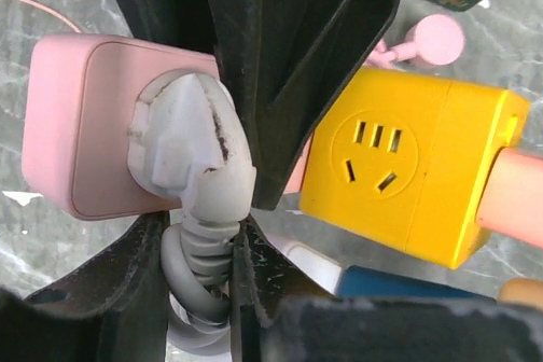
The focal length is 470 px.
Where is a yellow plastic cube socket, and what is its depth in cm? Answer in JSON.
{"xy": [414, 133], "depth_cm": 15.0}
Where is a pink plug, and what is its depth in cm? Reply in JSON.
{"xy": [432, 46], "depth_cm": 32.2}
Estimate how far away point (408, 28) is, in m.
0.358
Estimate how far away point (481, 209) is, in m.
0.144
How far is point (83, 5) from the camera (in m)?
0.356
